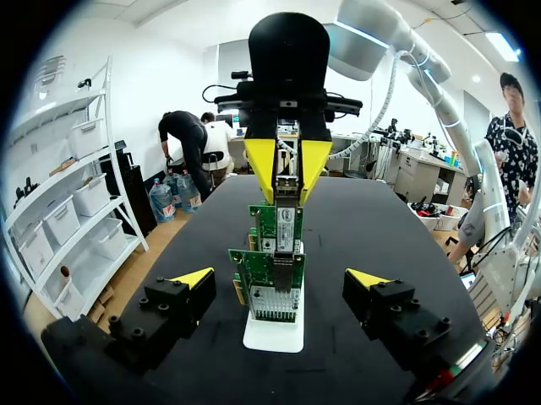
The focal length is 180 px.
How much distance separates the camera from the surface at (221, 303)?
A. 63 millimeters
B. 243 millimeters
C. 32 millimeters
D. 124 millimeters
B. 243 millimeters
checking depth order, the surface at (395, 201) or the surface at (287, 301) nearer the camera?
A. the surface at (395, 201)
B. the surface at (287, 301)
B. the surface at (287, 301)
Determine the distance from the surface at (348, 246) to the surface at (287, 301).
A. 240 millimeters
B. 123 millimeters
A. 240 millimeters
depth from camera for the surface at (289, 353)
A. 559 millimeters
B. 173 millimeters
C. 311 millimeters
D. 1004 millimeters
B. 173 millimeters
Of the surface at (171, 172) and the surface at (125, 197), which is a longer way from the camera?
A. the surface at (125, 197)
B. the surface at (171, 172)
B. the surface at (171, 172)
